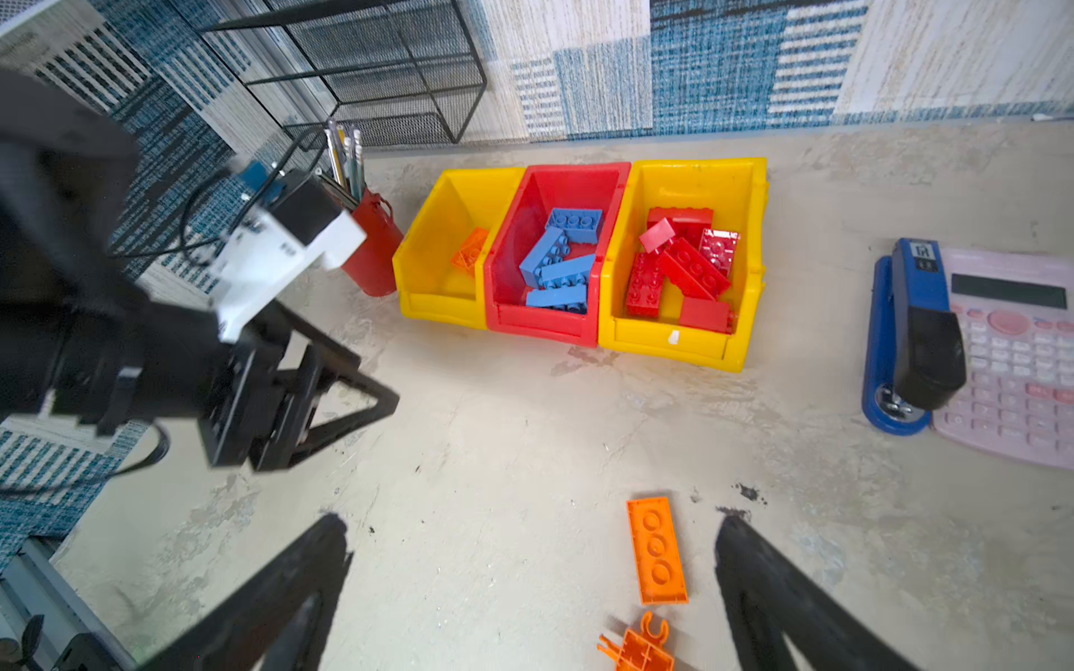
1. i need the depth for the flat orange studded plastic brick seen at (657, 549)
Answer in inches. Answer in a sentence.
Along the camera's viewing axis, the flat orange studded plastic brick seen at (657, 549) is 11.0in out.
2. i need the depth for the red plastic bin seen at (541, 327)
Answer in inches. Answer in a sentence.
Along the camera's viewing axis, the red plastic bin seen at (541, 327) is 14.9in out.
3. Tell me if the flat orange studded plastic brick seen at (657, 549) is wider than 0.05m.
no
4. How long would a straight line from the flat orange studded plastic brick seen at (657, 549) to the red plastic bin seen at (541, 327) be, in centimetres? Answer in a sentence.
The vector from the flat orange studded plastic brick seen at (657, 549) to the red plastic bin seen at (541, 327) has a length of 20.0cm.
